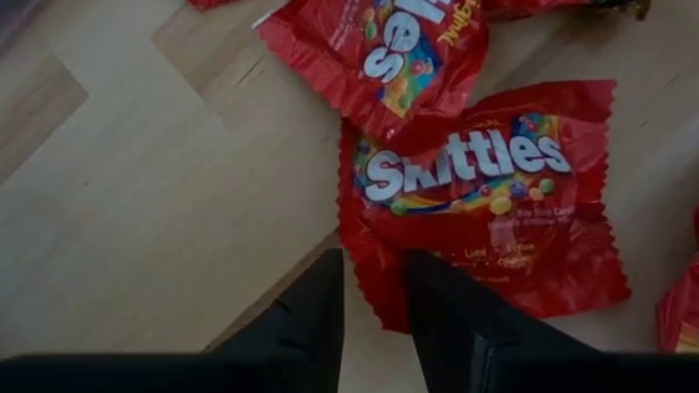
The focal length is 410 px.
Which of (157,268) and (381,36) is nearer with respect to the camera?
(381,36)

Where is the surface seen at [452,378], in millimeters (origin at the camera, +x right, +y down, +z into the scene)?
(18, 32, 72)

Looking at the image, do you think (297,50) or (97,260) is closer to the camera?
(297,50)

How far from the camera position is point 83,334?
13.3 cm

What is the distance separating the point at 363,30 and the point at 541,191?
5.9 centimetres

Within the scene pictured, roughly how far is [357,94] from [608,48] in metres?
0.082

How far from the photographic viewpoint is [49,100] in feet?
0.450

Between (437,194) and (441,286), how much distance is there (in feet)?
0.090

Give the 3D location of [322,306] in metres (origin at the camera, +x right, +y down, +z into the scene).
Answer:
(-0.005, 0.020, 0.072)

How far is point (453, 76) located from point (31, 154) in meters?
0.144

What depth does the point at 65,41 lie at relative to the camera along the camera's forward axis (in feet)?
0.451

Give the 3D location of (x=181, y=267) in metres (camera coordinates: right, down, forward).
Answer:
(-0.056, 0.024, 0.131)

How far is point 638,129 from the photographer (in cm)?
12.2

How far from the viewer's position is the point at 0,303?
0.446 feet

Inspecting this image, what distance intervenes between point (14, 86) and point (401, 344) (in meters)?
0.161

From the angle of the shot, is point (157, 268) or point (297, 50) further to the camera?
point (157, 268)

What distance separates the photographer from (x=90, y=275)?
0.439 feet

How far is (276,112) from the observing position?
131 mm

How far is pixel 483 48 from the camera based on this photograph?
9.6cm

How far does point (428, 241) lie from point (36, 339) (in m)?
0.138

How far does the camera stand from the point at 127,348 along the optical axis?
132 mm
